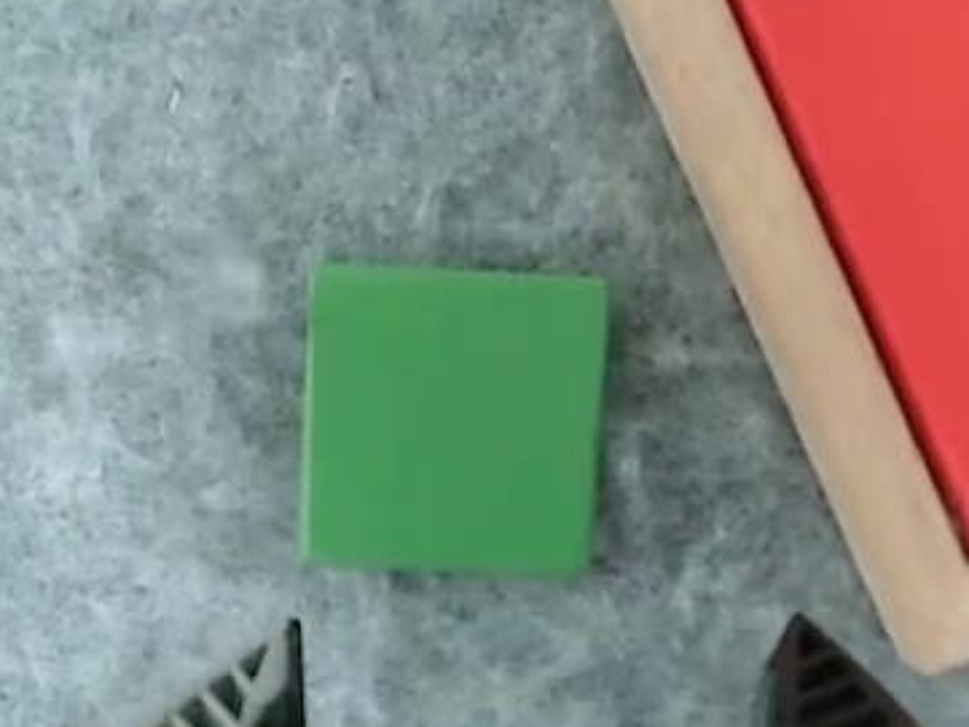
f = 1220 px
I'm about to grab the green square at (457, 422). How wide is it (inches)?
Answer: My estimate is 1.3 in.
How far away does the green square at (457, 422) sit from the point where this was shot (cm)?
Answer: About 13.2 cm from the camera.
